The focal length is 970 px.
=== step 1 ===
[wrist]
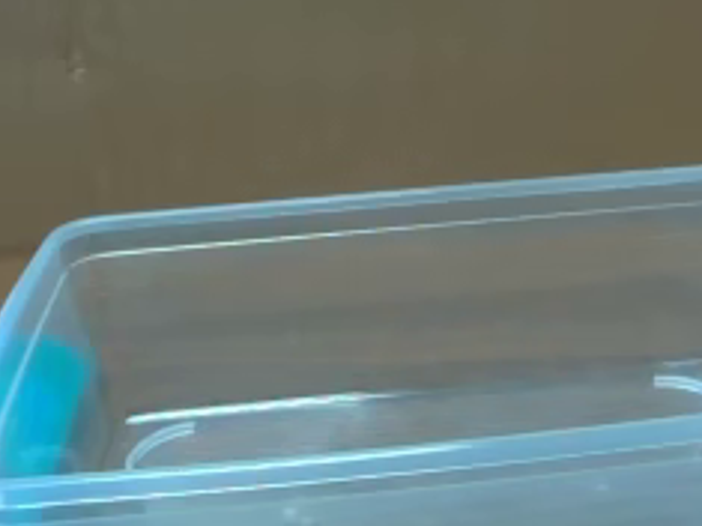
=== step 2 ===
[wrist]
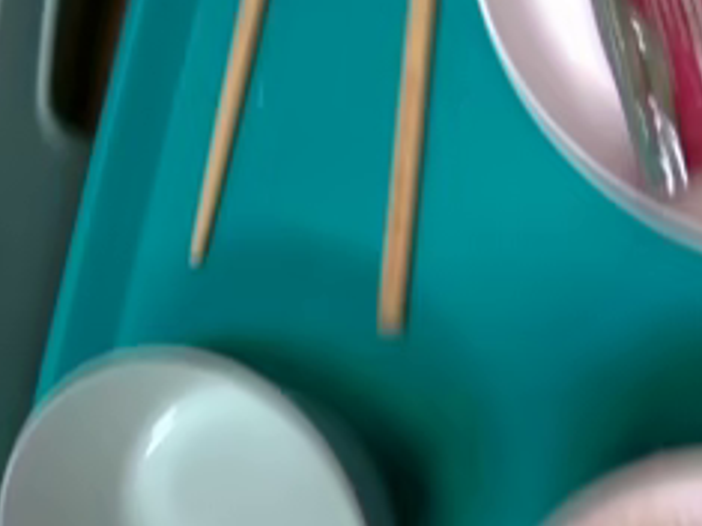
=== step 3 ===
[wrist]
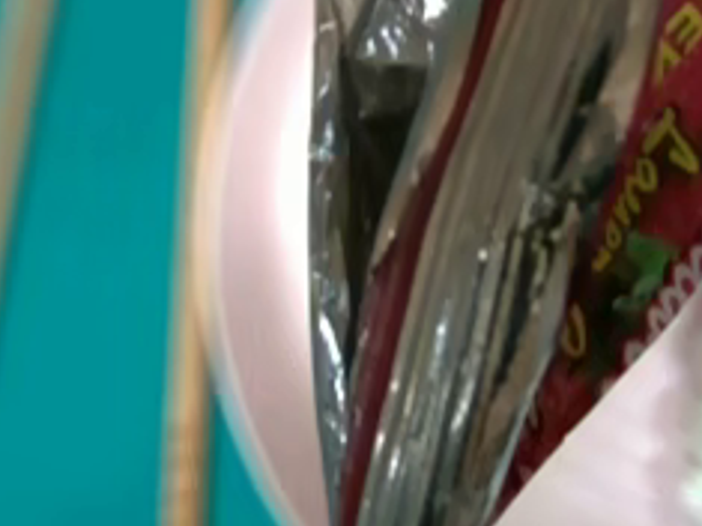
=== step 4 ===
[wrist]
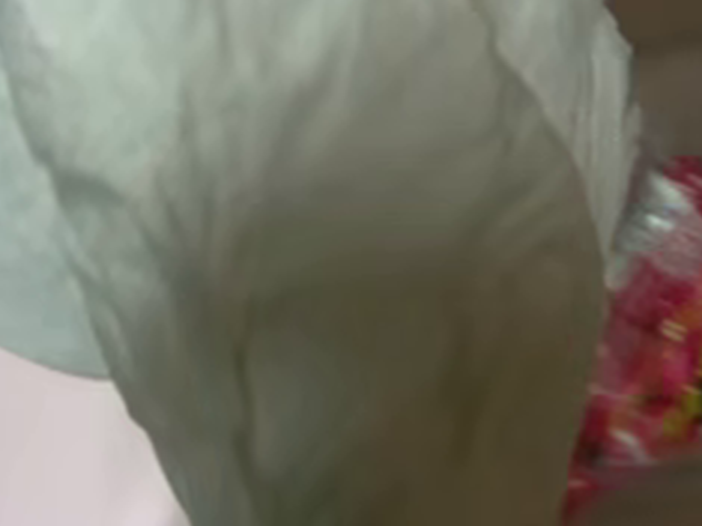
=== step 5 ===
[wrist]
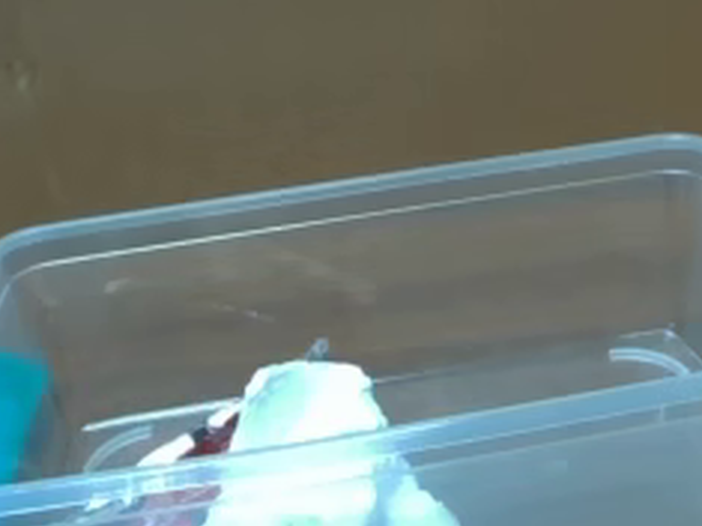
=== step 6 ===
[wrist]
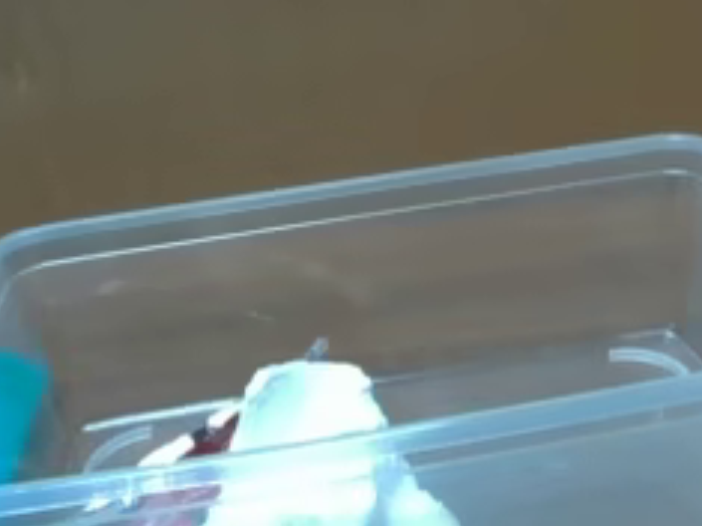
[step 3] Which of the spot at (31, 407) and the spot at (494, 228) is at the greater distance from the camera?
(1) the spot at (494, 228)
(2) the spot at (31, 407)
2
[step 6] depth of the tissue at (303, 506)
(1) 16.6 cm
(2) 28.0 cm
2
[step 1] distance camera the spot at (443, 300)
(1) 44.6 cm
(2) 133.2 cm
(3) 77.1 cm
1
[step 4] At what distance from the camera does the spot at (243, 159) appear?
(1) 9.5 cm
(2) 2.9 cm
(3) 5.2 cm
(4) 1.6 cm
1
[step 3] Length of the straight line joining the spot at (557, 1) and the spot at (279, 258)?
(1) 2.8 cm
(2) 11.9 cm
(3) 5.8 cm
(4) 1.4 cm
2
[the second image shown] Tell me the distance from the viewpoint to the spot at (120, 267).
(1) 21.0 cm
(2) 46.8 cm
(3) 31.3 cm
3
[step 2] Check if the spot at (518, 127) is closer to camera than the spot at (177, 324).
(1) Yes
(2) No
1
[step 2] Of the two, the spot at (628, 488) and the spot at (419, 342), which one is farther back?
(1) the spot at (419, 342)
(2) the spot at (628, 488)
1
